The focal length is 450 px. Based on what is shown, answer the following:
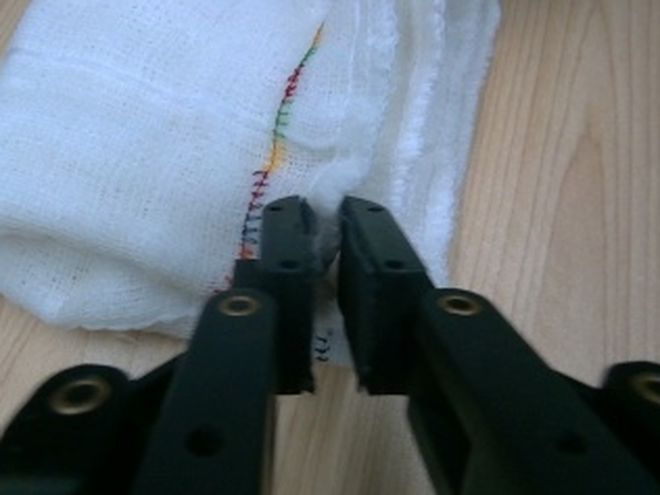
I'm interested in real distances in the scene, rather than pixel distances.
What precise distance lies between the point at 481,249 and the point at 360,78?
5.7 centimetres

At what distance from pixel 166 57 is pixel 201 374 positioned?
8.9cm

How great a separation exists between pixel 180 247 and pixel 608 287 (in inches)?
4.28

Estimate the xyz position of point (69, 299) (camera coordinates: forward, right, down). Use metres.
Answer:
(0.108, -0.065, 0.013)

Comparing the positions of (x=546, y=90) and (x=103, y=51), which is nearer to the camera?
(x=103, y=51)

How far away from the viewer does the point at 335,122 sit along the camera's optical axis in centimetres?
10.1

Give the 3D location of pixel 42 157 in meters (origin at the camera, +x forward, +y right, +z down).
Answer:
(0.101, -0.068, -0.021)

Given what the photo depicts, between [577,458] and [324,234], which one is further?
[324,234]

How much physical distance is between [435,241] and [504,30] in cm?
9.0

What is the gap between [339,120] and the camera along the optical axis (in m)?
0.10

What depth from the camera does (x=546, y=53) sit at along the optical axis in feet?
0.50

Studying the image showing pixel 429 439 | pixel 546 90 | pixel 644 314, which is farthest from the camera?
pixel 546 90

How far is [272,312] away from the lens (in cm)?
7.1

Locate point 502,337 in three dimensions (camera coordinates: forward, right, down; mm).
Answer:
(69, 25, 13)

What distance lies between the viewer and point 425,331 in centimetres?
7.4

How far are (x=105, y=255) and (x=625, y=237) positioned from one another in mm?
135

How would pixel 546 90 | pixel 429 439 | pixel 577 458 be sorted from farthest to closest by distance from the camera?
pixel 546 90 → pixel 429 439 → pixel 577 458

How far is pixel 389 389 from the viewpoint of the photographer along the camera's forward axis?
0.275 ft

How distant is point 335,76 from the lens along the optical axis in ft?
0.34

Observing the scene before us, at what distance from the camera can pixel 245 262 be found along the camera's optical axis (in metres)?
0.08

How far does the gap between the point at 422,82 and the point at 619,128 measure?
0.07 meters

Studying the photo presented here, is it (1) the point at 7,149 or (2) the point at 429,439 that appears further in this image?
(1) the point at 7,149

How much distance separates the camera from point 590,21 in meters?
0.16
